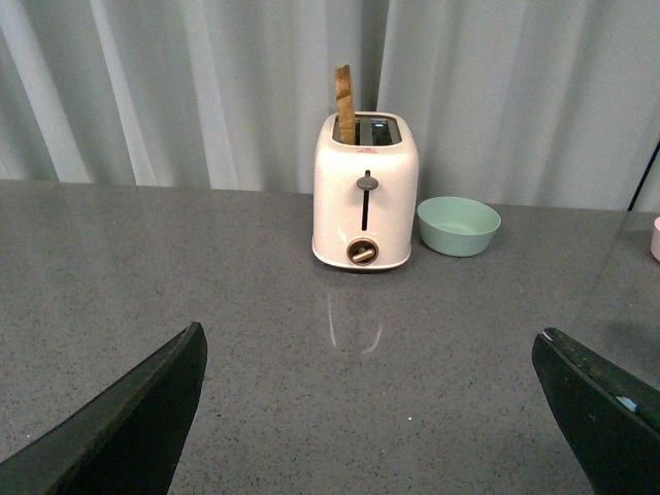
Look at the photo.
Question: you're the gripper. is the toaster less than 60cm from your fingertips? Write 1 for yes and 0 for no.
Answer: 1

